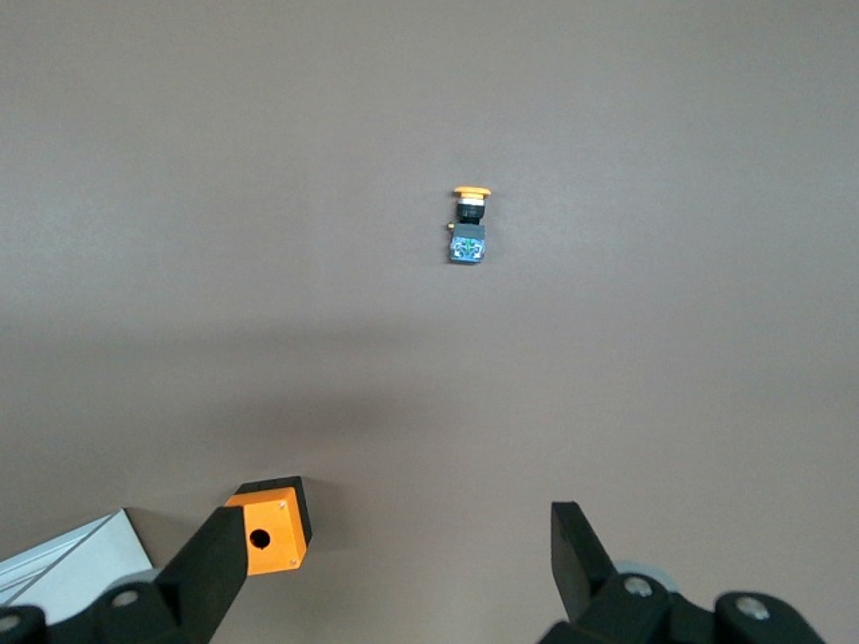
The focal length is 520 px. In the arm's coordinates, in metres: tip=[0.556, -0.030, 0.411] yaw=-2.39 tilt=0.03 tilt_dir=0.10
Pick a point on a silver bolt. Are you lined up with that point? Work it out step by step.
Silver bolt: at (749, 607)
Spot straight below the gripper: (427, 340)
Error right in the image ≈ 0.070 m
Error up in the image ≈ 0.014 m (measured in the arm's xy plane; from this camera angle, the point appears below the landing spot)
Image right, in the arm's axes = (cos(yaw), sin(yaw)) = (cos(-2.39), sin(-2.39)) = (-0.731, -0.683)
Image up, in the arm's axes = (-sin(yaw), cos(yaw)) = (0.683, -0.731)
Move = error right × image right + error up × image up = 0.070 × (-0.731, -0.683) + 0.014 × (0.683, -0.731) = (-0.042, -0.058) m
New position = tip + move = (0.556, -0.030) + (-0.042, -0.058) = (0.514, -0.088) m
Length of the move = √((-0.042)² + (-0.058)²) = 0.072 m
Lined up (within 0.02 m)? 0.072 ≥ 0.02, so no
